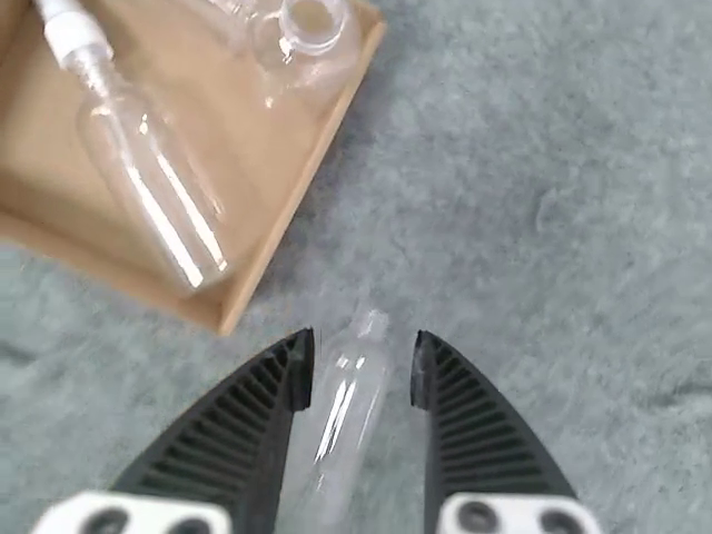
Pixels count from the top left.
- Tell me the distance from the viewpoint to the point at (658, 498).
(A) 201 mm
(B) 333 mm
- B
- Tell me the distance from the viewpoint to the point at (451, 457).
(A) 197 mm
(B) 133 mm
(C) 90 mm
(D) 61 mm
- C
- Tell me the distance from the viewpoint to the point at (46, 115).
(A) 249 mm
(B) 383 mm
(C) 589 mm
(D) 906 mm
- A
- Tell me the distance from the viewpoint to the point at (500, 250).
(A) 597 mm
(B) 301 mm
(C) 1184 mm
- B
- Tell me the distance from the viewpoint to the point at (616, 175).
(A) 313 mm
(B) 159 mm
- A
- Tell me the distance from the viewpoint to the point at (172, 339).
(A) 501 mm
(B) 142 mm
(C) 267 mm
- C
